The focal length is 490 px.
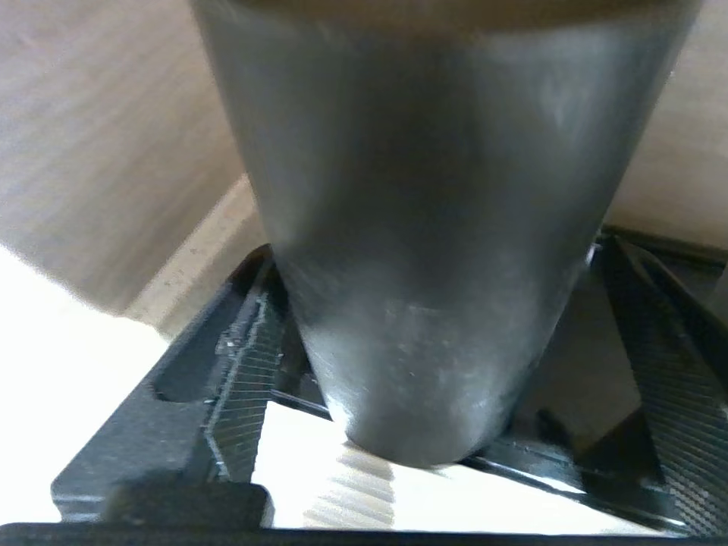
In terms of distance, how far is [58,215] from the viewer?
161 millimetres

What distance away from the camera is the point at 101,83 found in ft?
0.535

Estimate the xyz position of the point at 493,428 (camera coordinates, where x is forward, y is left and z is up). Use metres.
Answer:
(0.127, -0.034, -0.041)

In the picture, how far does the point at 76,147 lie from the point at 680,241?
0.215m

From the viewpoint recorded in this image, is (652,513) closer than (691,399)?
No

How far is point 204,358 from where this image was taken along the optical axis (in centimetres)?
8.9

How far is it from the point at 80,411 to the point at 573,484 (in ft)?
0.548

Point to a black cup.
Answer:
[424, 228]

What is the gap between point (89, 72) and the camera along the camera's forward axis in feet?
0.520

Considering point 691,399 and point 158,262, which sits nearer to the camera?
point 691,399

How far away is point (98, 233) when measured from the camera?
176 millimetres

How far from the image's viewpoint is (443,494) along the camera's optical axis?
13.1 cm

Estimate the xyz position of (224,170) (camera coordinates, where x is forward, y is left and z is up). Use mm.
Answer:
(228, 61, 46)

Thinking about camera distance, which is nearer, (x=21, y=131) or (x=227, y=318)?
(x=227, y=318)

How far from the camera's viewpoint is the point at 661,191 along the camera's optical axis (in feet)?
0.585

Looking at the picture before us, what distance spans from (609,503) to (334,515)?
72 mm

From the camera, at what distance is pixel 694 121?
156 mm
